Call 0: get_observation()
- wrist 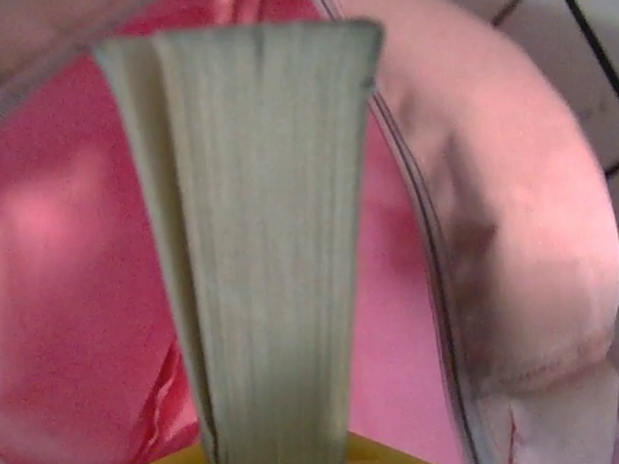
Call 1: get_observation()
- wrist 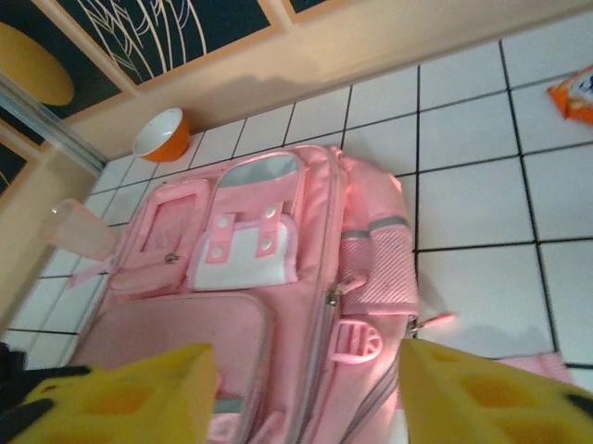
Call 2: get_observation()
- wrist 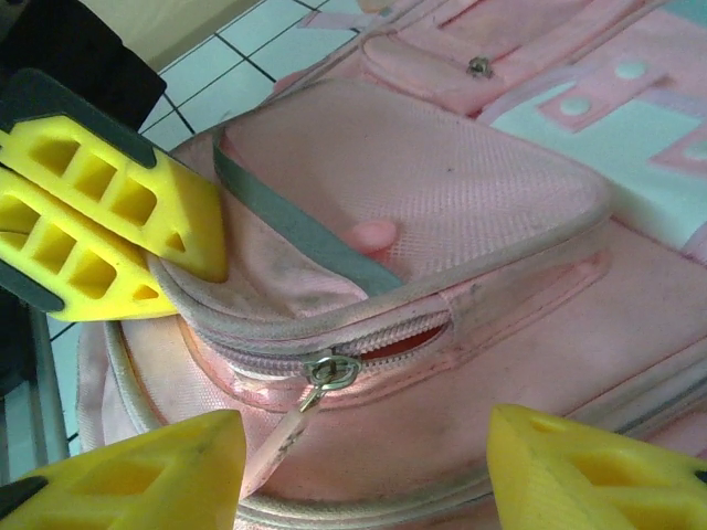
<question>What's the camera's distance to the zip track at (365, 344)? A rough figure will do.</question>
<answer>10 cm</answer>
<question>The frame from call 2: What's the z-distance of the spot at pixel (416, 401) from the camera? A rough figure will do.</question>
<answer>13 cm</answer>
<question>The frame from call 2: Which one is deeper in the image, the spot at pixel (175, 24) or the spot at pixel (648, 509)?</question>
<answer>the spot at pixel (175, 24)</answer>
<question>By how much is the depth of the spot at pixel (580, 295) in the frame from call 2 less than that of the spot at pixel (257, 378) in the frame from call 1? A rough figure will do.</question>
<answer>13 cm</answer>
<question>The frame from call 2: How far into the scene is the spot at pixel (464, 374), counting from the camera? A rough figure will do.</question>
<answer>13 cm</answer>
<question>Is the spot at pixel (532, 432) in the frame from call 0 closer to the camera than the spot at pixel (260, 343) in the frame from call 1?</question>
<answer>yes</answer>
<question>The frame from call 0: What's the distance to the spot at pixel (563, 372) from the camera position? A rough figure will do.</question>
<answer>16 cm</answer>
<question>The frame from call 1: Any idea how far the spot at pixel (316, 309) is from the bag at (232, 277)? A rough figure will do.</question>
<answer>8 cm</answer>
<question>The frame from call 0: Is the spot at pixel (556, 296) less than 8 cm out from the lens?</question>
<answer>no</answer>
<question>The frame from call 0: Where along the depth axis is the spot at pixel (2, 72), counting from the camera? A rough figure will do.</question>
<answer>17 cm</answer>
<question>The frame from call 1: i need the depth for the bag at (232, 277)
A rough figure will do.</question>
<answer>33 cm</answer>
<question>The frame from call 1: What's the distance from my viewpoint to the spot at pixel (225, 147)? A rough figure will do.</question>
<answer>63 cm</answer>
